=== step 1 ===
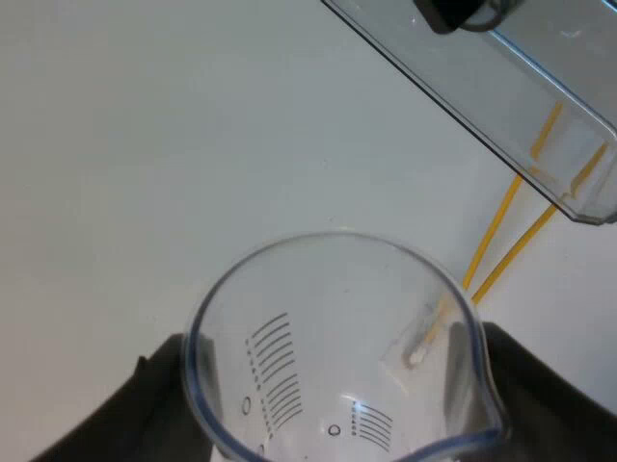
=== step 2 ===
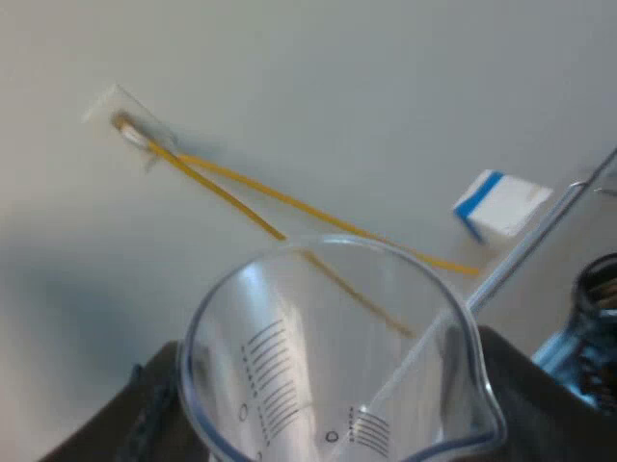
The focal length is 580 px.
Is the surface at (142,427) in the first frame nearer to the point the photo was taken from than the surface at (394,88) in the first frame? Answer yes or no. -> yes
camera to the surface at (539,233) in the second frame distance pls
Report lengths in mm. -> Close to 255 millimetres.
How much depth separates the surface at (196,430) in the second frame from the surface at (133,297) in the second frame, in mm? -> That's about 850 millimetres.
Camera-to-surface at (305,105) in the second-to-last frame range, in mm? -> The surface at (305,105) in the second-to-last frame sits about 913 millimetres away.
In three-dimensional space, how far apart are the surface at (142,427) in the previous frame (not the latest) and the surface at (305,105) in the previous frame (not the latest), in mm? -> roughly 865 millimetres
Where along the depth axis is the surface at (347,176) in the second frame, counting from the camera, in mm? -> The camera is 1040 millimetres from the surface at (347,176) in the second frame.
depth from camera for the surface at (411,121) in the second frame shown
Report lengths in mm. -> About 990 millimetres from the camera.
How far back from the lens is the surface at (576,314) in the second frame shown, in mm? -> It's about 235 millimetres away.
